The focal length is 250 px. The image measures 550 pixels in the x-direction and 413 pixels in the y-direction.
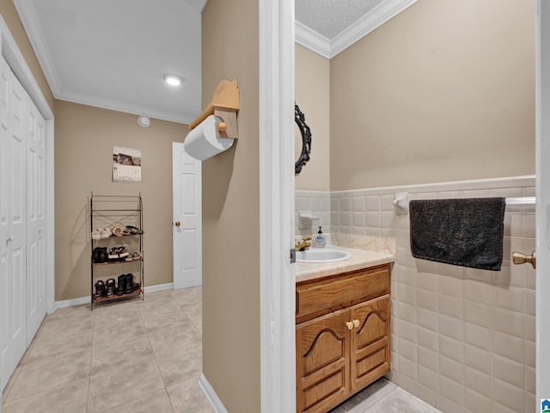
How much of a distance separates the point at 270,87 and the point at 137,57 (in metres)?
2.02

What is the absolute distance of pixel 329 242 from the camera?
7.01 feet

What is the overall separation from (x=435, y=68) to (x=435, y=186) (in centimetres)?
72

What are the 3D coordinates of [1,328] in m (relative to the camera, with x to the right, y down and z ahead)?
(-1.69, 0.75, 1.51)

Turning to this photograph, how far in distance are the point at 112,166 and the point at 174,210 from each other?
3.09 ft

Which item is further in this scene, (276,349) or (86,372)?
(86,372)

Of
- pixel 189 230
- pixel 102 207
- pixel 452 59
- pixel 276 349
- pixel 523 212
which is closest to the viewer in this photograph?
pixel 276 349

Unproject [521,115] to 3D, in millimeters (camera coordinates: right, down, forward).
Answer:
(1185, -438, 1254)

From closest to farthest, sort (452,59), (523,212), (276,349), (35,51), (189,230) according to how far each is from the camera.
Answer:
(276,349)
(523,212)
(452,59)
(35,51)
(189,230)

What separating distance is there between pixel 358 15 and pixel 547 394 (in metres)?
2.26

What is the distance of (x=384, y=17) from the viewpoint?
181cm

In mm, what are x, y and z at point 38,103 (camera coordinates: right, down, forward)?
(-2212, -954, 2285)

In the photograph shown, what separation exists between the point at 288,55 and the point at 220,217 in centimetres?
82

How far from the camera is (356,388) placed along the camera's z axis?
1.46 m

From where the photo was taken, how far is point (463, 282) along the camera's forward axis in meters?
1.41

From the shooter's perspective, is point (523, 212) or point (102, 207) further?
point (102, 207)

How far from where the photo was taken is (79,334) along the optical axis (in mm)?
2240

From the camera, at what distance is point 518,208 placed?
4.06 feet

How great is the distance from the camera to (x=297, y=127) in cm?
199

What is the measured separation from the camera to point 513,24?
1.28m

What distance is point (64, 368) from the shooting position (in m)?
1.74

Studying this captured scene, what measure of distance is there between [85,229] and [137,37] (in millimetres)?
2278

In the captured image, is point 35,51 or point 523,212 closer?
point 523,212
